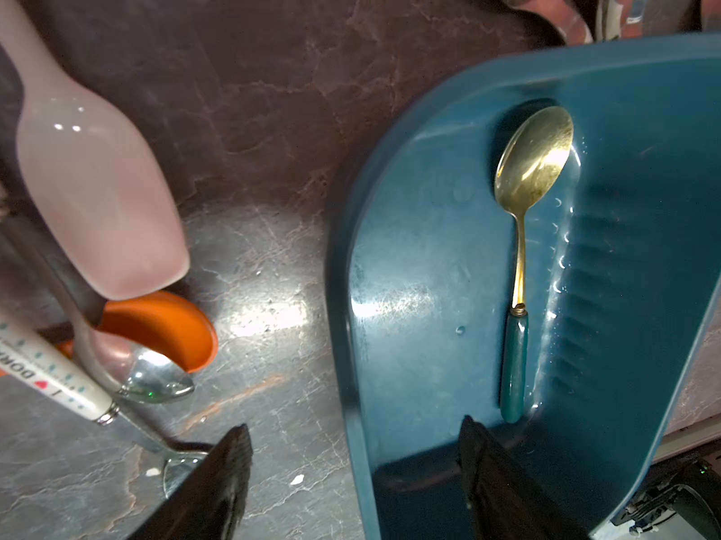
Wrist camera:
**Please report the distance between the lens and the spot at pixel (x=199, y=374).
A. 0.088m B. 0.142m**
B. 0.142m

**From the spot at pixel (x=222, y=255), how far is the spot at pixel (x=199, y=374)?
A. 0.006m B. 0.027m C. 0.012m D. 0.057m**
D. 0.057m

**Which is the more distant of the spot at pixel (x=222, y=255) and the spot at pixel (x=417, y=384)?
A. the spot at pixel (x=222, y=255) B. the spot at pixel (x=417, y=384)**
B. the spot at pixel (x=417, y=384)

